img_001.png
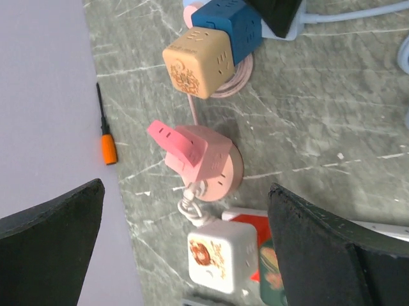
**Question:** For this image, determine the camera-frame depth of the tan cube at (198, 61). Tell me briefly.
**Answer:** I'd estimate 284mm.

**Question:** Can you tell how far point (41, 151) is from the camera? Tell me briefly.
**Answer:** Point (41, 151) sits about 487mm away.

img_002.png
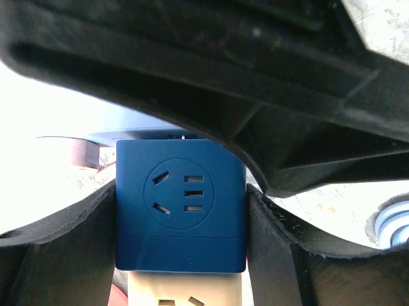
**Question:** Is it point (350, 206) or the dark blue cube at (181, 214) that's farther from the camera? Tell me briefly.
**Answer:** Point (350, 206) is deeper.

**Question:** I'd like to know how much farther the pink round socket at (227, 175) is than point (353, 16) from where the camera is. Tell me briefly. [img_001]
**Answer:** The pink round socket at (227, 175) sits 91mm further back.

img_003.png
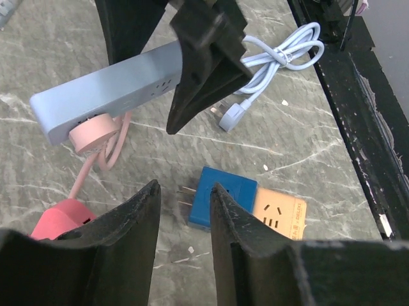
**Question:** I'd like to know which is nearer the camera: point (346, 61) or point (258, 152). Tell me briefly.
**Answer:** That's point (258, 152).

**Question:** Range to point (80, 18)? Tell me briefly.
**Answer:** It's 378mm away.

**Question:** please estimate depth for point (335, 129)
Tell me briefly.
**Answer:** 412mm from the camera.

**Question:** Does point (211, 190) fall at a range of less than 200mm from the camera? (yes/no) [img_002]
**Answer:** yes

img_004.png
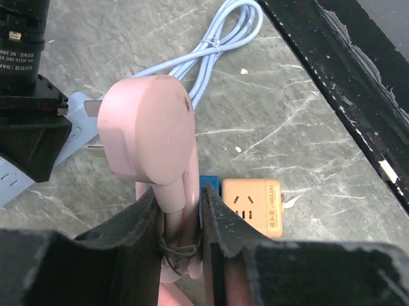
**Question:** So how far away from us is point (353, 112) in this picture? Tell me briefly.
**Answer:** About 356mm from the camera.

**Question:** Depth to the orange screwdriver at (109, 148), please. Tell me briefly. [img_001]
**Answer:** The depth is 581mm.

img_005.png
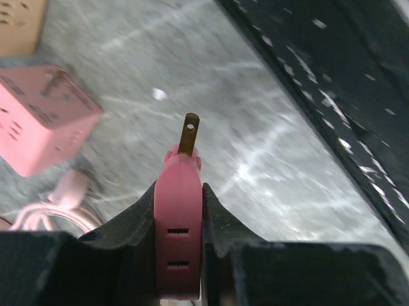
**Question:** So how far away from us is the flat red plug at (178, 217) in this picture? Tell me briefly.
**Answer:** 97mm from the camera.

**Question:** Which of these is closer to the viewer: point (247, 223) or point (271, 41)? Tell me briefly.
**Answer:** Point (271, 41) is in front.

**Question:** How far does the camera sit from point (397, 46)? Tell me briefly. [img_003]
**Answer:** Maybe 490mm.

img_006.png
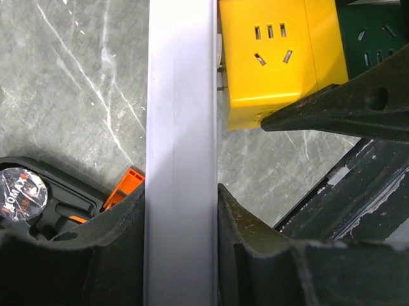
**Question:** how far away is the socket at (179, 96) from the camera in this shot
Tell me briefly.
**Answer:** I'd say 113mm.

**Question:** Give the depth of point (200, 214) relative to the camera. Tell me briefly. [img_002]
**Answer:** About 118mm from the camera.

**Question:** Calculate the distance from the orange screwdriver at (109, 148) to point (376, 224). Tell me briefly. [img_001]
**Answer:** My estimate is 487mm.

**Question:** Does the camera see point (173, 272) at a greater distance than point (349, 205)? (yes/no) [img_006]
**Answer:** no

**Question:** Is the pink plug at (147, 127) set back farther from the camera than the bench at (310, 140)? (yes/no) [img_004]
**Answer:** no

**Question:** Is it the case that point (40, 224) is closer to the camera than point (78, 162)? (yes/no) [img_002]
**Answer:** yes

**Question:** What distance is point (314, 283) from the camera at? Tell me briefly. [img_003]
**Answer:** Maybe 32mm.

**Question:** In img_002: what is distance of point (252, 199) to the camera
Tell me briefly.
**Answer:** Roughly 119mm.

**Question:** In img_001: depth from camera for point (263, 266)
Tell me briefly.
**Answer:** 241mm from the camera.

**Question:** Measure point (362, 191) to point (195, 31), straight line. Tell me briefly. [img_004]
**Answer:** Estimated: 297mm.

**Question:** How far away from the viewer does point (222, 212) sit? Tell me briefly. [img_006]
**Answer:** Approximately 101mm.

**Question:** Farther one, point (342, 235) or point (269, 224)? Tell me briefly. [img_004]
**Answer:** Point (342, 235) is farther.

